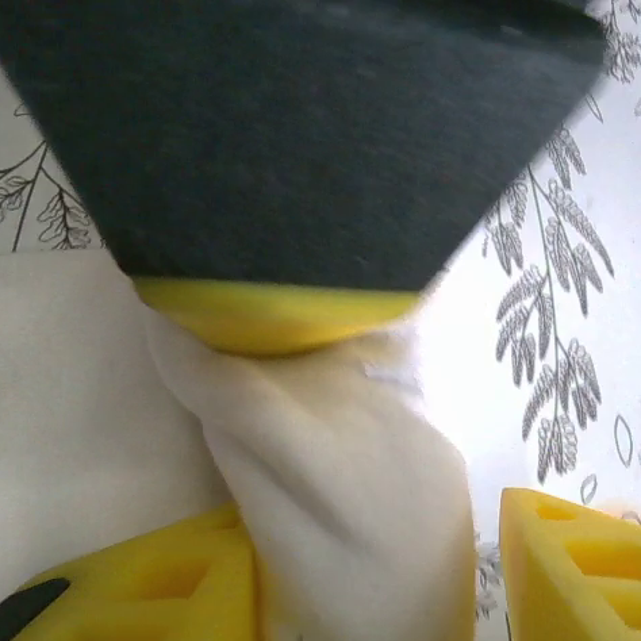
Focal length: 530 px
### Robot self-check: advance 2.8 centimetres in gripper direction; still short of the floral-print table cover at (x=614, y=348)?
Yes.

### Checking alignment with the floral-print table cover at (x=614, y=348): does the arm go left or right?
Right.

### wrist camera vertical offset from the gripper's centerline to the floral-print table cover at (x=614, y=348)
Up: 1.0 centimetres.

